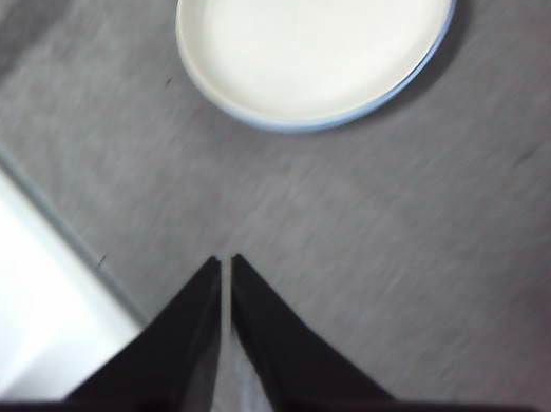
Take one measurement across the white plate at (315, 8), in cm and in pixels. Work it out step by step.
Actual size ≈ 21.3 cm
Edge pixels: (176, 18), (450, 18)
Size in the image = 450 - 176 = 274 px
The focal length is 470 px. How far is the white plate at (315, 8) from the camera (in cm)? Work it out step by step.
Depth = focal length * actual size / size in the image = 470 * 21.3 / 274 = 36.5 cm
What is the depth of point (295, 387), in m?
0.069
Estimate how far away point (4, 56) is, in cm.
50.2
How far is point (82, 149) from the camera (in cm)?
43.0
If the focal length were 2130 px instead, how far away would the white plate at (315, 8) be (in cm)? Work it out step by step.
Depth = focal length * actual size / size in the image = 2130 * 21.3 / 274 = 165.6 cm
